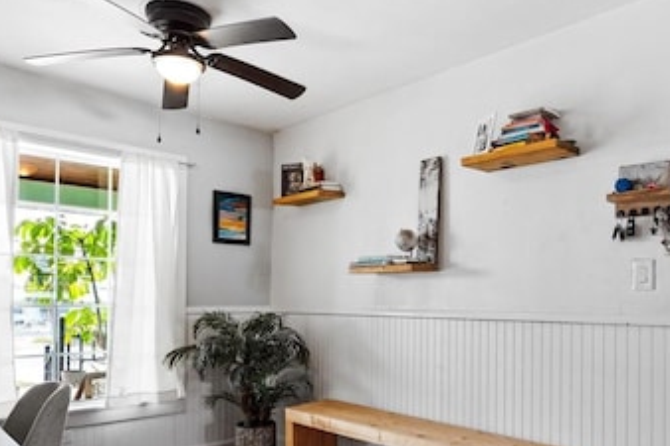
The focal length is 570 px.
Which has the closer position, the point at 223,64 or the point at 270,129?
the point at 223,64

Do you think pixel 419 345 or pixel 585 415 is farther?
pixel 419 345

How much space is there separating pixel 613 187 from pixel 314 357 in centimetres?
245

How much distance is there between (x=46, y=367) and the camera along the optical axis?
3874 mm

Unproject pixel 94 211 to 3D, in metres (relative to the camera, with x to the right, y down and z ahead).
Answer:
(-1.59, -0.06, 4.04)

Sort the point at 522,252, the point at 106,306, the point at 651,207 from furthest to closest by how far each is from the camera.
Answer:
the point at 106,306 → the point at 522,252 → the point at 651,207

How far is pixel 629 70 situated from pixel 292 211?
268 centimetres

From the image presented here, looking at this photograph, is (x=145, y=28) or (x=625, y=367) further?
(x=145, y=28)

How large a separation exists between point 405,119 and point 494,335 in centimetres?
151

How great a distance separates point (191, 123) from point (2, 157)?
1263 millimetres

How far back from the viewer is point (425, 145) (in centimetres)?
358

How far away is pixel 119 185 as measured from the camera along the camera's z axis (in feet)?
13.3

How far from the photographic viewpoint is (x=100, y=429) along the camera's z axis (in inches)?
148

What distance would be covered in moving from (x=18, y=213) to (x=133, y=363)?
118 centimetres

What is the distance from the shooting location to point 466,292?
3224 millimetres

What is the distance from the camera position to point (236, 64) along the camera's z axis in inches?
109

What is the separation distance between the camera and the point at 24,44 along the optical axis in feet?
11.1

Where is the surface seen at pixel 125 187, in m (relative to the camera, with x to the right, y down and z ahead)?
(-1.38, -0.22, 4.06)

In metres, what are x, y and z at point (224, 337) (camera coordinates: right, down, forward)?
(-0.74, 0.80, 3.96)

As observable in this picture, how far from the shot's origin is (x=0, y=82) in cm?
370

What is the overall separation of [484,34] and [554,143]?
751 mm

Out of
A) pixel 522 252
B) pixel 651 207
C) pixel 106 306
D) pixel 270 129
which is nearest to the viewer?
pixel 651 207

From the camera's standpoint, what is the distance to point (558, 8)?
9.02 ft
